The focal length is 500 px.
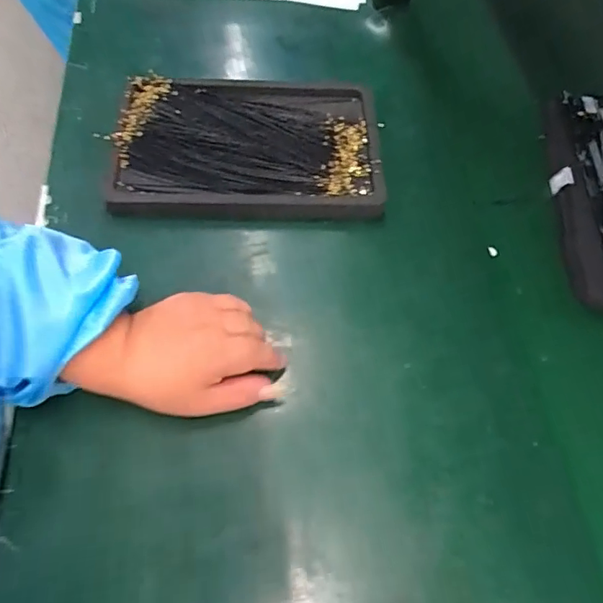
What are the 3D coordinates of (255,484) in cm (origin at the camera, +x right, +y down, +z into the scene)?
(-3.2, 12.3, 35.6)

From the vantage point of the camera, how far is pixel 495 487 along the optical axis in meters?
0.360

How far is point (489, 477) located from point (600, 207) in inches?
10.27

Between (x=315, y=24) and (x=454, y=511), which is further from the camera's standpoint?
(x=315, y=24)

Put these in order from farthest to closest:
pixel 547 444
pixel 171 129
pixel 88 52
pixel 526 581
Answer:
pixel 88 52 > pixel 171 129 > pixel 547 444 > pixel 526 581

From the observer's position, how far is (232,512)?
0.350 meters

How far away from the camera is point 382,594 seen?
33.3 cm

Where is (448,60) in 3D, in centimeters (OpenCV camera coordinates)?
(21.3, -35.0, 69.5)

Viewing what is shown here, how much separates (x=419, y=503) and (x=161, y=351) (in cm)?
20.1

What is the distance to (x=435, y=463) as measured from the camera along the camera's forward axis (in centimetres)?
36.5

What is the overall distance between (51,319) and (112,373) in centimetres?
5.3

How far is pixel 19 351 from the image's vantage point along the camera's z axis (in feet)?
1.009

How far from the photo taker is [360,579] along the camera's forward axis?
1.103ft

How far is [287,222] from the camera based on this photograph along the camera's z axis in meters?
0.447

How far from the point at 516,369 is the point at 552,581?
0.457ft

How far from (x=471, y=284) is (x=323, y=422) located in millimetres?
176

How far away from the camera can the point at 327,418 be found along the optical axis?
373mm

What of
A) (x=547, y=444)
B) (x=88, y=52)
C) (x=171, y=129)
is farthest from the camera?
(x=88, y=52)

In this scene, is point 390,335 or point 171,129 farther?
point 171,129

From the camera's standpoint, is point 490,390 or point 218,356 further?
point 490,390

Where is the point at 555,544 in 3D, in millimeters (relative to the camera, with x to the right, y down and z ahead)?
(168, 159, 350)

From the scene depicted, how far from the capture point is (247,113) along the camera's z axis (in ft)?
1.567

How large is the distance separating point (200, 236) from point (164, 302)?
0.373 ft
